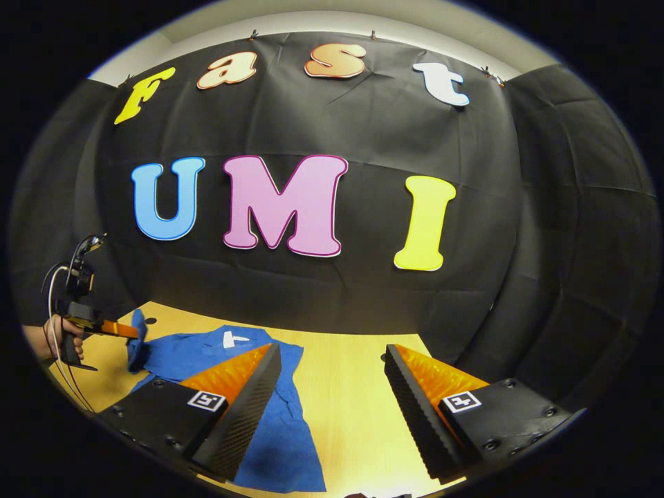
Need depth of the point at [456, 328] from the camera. Around 703 mm.
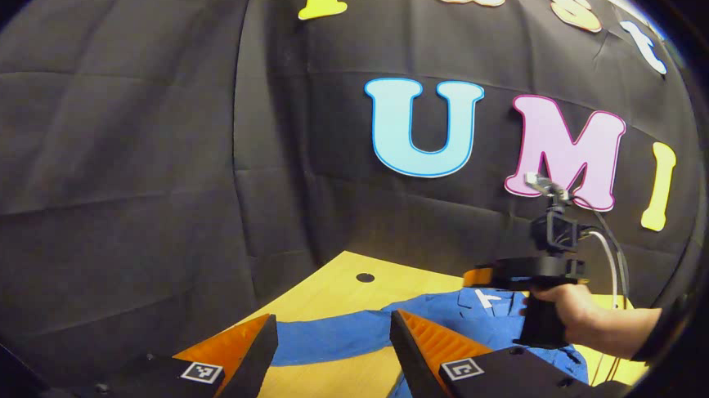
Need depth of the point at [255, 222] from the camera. Around 900 mm.
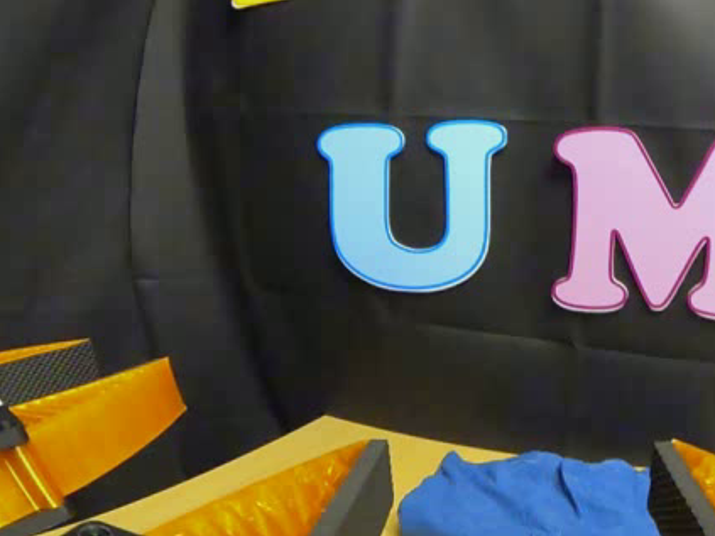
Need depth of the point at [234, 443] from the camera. Around 1108 mm.
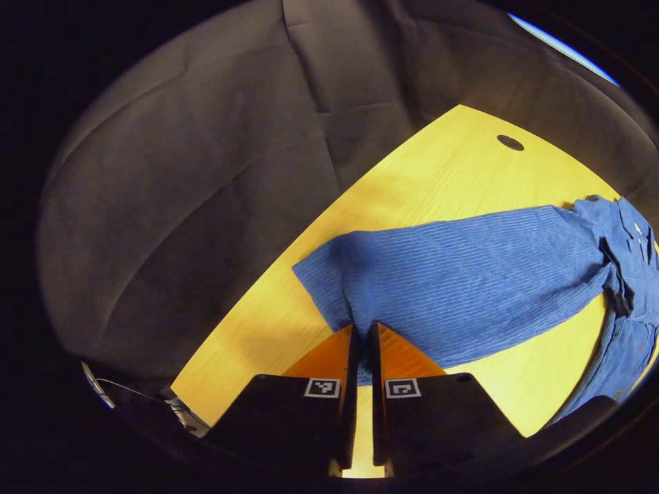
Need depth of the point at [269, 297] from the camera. Around 179 mm.
